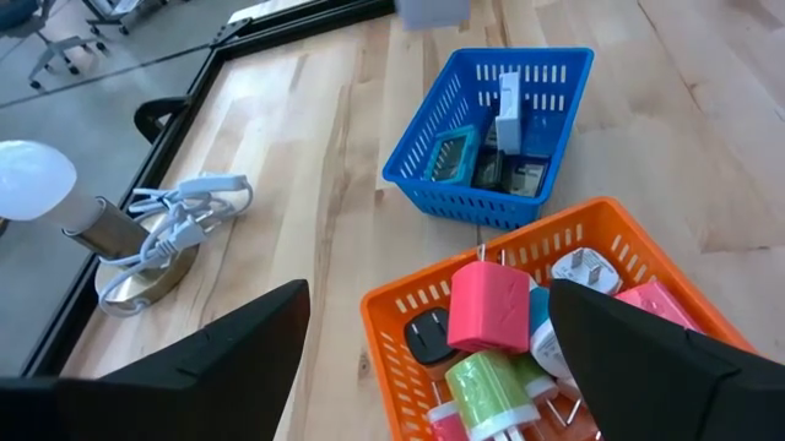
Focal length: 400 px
Against the pink block seen at x=487, y=308, is the blue tray seen at x=429, y=189 down or up in the picture?
A. up
B. down
Answer: A.
to bring the blue tray seen at x=429, y=189 to the pink block seen at x=487, y=308, closer to camera or farther from camera?
A. farther
B. closer
Answer: B.
Which sideways direction, as seen in the image, moves the gripper away from the pink block seen at x=487, y=308?
A. right
B. left
Answer: B.
The orange tray seen at x=405, y=308 doesn't move. Which direction in the frame, up or down, does the blue tray seen at x=429, y=189 have to travel to reach it?
A. up
B. down
Answer: B.
